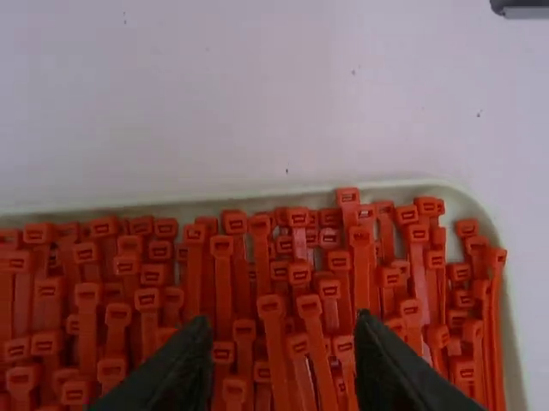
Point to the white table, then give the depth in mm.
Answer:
[257, 85], 165 mm

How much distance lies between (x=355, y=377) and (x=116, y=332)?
94mm

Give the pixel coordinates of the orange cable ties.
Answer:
(283,282)

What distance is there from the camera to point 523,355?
0.16 meters

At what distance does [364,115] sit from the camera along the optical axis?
6.66 inches

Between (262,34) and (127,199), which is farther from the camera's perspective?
(262,34)

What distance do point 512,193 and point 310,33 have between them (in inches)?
5.27

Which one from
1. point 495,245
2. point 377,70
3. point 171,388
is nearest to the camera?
point 171,388

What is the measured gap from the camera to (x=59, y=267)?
133 millimetres

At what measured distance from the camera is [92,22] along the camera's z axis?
159mm

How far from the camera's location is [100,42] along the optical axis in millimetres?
158

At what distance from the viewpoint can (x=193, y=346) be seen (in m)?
0.07

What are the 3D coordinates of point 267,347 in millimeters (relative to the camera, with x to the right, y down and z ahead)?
(-6, 55, 132)

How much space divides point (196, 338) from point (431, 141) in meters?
0.15

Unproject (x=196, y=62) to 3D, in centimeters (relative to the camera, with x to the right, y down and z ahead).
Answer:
(-4.2, -7.1, 16.3)

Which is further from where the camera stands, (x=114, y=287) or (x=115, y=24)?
(x=115, y=24)

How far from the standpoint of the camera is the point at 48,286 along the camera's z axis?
127 millimetres

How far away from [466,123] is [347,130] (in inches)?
2.57

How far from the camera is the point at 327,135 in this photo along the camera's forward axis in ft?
0.54
